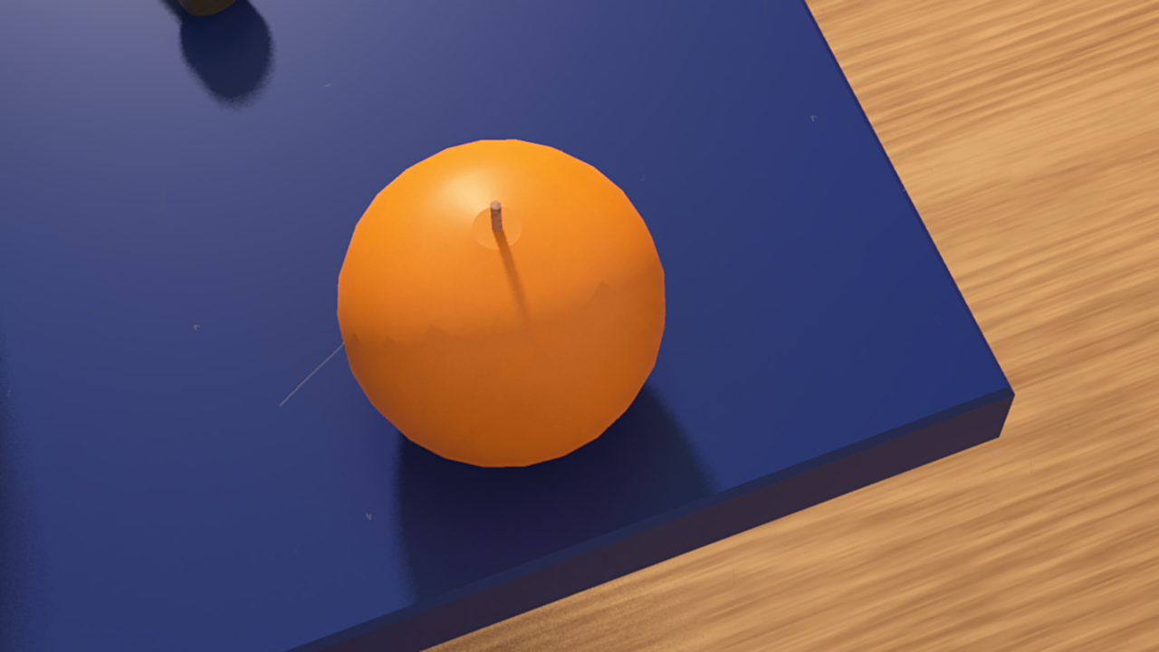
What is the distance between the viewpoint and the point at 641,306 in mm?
542

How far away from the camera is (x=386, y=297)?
0.534 m

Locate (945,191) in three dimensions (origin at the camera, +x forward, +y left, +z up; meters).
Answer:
(1.577, -0.248, 0.091)

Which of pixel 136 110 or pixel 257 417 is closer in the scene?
pixel 257 417

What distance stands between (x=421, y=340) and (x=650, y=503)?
0.083 m

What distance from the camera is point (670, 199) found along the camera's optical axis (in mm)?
619

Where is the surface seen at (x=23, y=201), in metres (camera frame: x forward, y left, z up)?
(0.619, 0.148, 0.033)

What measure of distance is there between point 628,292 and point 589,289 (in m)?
0.012

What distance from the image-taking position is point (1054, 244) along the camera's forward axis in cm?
155.7

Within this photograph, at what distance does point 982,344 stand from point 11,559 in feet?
0.822

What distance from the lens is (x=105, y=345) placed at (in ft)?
1.966

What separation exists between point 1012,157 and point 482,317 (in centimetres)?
111.6

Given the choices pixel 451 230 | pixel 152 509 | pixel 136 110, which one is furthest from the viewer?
pixel 136 110

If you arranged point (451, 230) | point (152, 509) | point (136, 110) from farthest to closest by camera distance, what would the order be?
point (136, 110)
point (152, 509)
point (451, 230)

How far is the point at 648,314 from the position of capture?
545 mm

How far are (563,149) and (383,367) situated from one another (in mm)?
113

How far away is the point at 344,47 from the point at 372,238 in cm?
11.6

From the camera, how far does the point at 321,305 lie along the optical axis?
1.983 ft

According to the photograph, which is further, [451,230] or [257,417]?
[257,417]

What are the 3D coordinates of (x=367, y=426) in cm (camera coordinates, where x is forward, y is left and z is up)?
(58.8, 5.4, -2.5)

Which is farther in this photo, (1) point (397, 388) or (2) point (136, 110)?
(2) point (136, 110)

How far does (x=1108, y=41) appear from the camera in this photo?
1.633 m

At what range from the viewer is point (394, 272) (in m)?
0.533
